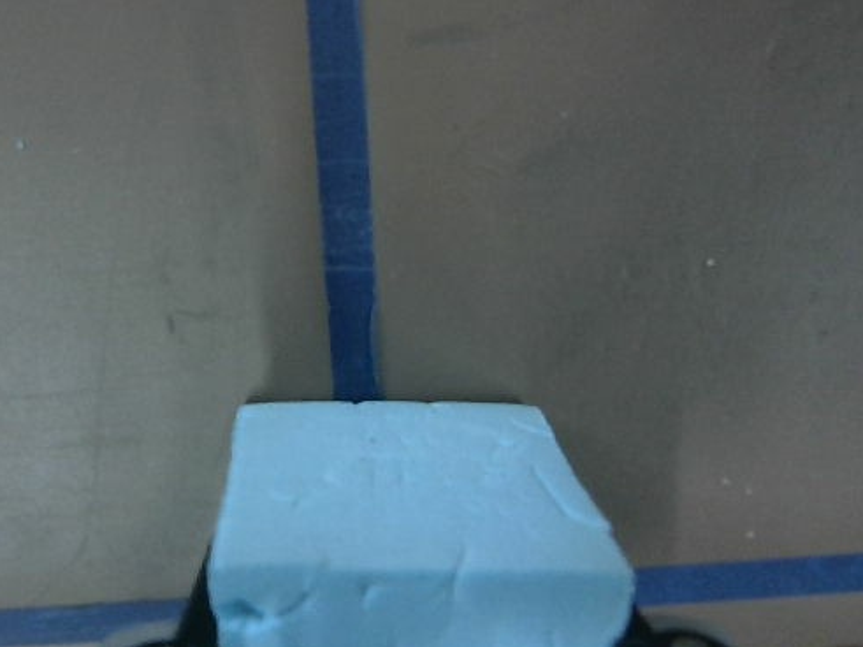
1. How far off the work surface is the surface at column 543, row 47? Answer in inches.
Its height is 0.0 inches.
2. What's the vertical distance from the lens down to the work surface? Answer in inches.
It's 6.2 inches up.
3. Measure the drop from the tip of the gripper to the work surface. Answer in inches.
I'd estimate 0.7 inches.
